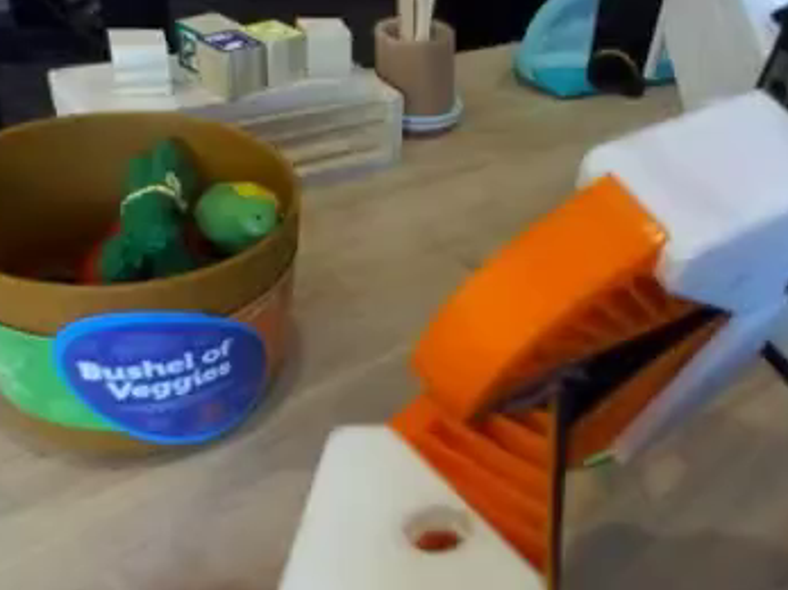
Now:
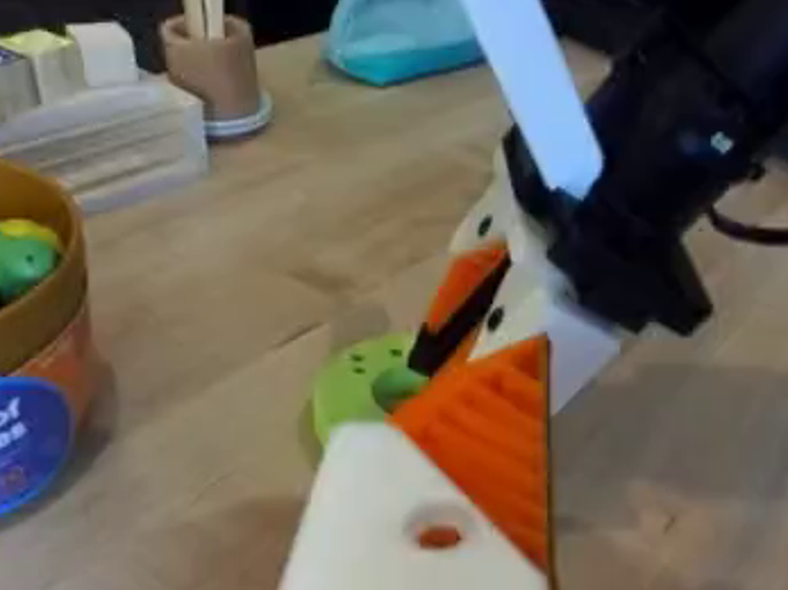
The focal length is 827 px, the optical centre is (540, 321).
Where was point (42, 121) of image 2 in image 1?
[266, 102]
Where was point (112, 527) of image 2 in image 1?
[287, 468]
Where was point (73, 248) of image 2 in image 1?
[291, 213]
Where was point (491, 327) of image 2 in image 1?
hidden
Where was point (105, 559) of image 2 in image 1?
[279, 495]
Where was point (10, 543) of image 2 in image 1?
[202, 467]
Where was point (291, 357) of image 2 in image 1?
hidden
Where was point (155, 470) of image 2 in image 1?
[328, 424]
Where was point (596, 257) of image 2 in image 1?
hidden
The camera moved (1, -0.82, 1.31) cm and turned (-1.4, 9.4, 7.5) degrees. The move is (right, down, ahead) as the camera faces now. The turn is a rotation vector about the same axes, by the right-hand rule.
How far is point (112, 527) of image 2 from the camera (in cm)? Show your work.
Same point in image 1: (287, 468)
Lens distortion: small
Corrected for the turn = (287, 468) rotated by (1.4, -9.4, -7.5) degrees = (153, 499)
Disparity in x = 153 - 112 = 41 px
Pixels from centre = 153 - 540 = -387 px
Depth = (focal length · move right - pixels from centre · move ahead) / disparity = (827 · 1 - (-387) · 1.31) / 41 = (827 - (-506.97)) / 41 = 1333.97 / 41 = 32.5 cm
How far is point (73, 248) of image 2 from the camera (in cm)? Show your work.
Same point in image 1: (291, 213)
Lens distortion: small
Corrected for the turn = (291, 213) rotated by (1.4, -9.4, -7.5) degrees = (118, 229)
Disparity in x = 118 - 73 = 45 px
Pixels from centre = 118 - 540 = -422 px
Depth = (focal length · move right - pixels from centre · move ahead) / disparity = (827 · 1 - (-422) · 1.31) / 45 = (827 - (-552.82)) / 45 = 1379.82 / 45 = 30.7 cm
